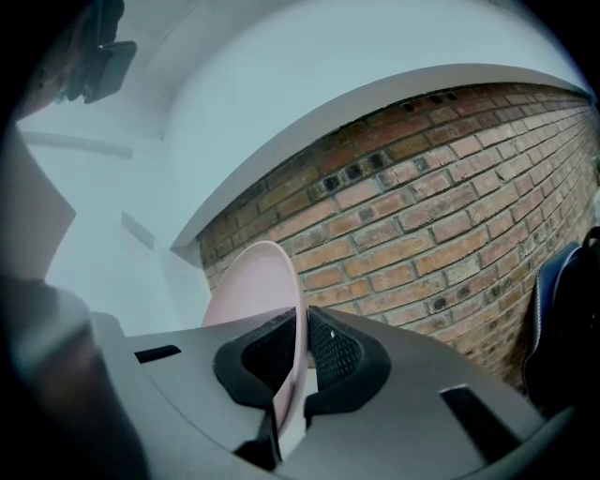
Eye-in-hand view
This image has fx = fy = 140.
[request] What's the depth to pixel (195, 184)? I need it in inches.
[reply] 15.3 inches
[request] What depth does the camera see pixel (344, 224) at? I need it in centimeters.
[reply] 36.3 centimeters
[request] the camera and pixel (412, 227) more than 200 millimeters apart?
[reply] Yes
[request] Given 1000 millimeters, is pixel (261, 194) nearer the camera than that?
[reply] Yes
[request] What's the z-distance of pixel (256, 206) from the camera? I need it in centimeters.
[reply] 48.0 centimeters
